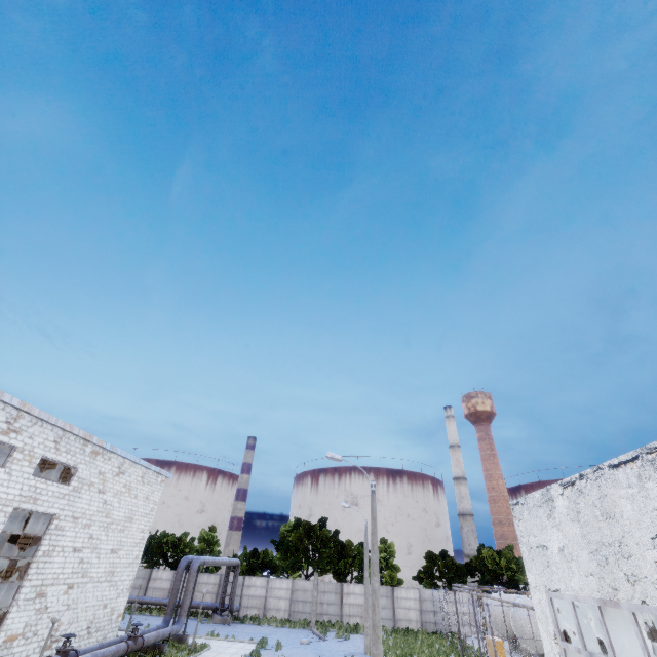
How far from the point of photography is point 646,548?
278 inches

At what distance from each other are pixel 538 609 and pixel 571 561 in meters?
3.37

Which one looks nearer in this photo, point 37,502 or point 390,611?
point 37,502

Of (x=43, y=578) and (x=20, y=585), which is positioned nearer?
(x=20, y=585)

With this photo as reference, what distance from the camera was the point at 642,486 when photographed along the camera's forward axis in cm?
718

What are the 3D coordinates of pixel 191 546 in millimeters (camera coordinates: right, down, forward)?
(-19921, 31709, 47750)

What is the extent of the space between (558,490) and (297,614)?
39356mm

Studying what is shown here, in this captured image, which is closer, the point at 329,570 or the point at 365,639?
the point at 365,639

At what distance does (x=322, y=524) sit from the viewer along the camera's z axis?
142ft

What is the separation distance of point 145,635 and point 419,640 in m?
25.3

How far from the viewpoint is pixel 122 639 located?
64.0ft

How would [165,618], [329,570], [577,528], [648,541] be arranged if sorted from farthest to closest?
1. [329,570]
2. [165,618]
3. [577,528]
4. [648,541]

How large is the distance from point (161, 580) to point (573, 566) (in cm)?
4673

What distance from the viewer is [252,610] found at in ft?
122

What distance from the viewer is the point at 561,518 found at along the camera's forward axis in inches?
395

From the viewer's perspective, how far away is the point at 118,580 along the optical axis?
2378 cm

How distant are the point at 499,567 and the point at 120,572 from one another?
1638 inches

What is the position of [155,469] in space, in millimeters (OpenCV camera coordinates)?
(-14546, 11870, 27625)

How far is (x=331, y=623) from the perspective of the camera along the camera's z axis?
3572 centimetres

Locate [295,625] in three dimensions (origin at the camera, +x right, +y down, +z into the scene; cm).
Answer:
(-335, 2988, 3303)

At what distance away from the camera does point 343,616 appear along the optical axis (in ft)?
119

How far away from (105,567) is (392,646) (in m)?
22.9

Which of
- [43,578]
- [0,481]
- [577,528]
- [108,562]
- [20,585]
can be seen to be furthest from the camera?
[108,562]
